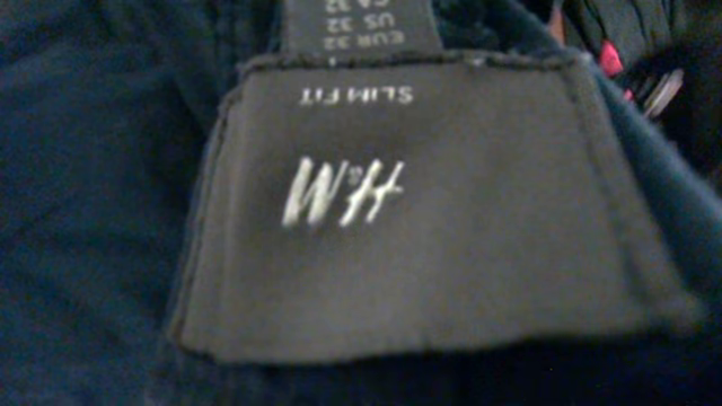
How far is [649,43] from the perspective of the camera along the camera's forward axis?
42.0cm

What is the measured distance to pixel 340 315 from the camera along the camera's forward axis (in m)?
0.059

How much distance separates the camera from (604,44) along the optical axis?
0.394 m
